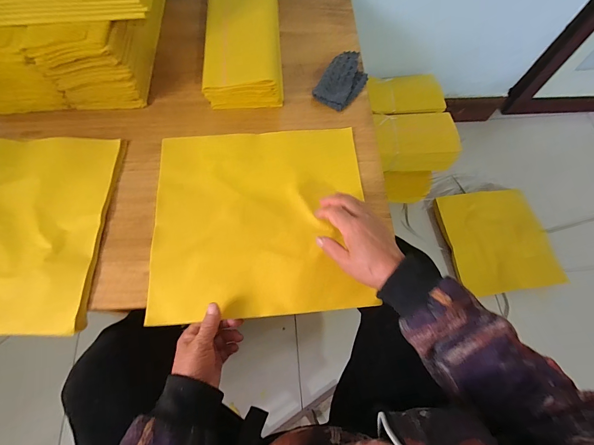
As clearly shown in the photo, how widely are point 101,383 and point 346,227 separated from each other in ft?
1.277

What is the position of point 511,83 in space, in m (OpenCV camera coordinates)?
(0.690, -0.446, 0.948)

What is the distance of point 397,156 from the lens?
0.748m

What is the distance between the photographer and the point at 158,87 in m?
0.539

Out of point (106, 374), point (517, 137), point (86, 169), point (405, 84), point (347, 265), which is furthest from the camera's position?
point (517, 137)

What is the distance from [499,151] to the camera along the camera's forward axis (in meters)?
1.332

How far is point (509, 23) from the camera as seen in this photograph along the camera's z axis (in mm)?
887

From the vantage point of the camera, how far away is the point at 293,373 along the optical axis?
0.780m

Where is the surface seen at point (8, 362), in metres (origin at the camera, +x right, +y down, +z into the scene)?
(-0.800, 0.389, 0.817)

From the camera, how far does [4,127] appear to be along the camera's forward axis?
497mm

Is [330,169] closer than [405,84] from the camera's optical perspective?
Yes

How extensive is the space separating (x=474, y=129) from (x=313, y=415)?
137.1 cm

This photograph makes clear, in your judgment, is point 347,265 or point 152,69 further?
point 152,69

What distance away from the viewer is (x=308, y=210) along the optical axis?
1.460ft

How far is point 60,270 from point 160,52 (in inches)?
16.93

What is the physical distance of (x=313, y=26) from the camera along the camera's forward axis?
610 millimetres

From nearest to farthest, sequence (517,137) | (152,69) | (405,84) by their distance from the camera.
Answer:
(152,69) → (405,84) → (517,137)

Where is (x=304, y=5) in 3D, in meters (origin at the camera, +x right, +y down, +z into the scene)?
(0.017, -0.473, 0.642)

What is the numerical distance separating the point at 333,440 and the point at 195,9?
0.801 metres

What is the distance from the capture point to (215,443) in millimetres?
337

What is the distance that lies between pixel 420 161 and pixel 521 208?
0.394 m

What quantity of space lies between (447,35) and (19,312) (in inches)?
54.31

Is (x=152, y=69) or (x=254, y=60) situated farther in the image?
(x=152, y=69)
